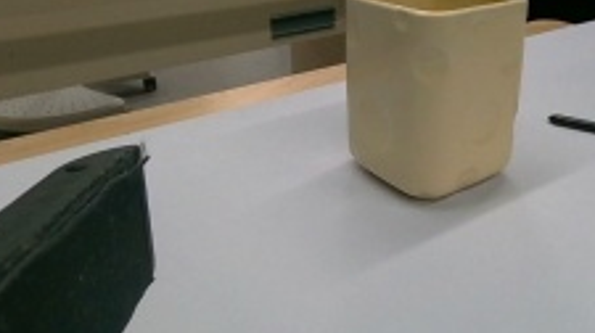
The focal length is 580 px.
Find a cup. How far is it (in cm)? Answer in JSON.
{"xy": [435, 85], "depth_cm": 29.1}
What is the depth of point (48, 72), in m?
1.350
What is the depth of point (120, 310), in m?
0.084
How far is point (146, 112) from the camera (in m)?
0.502
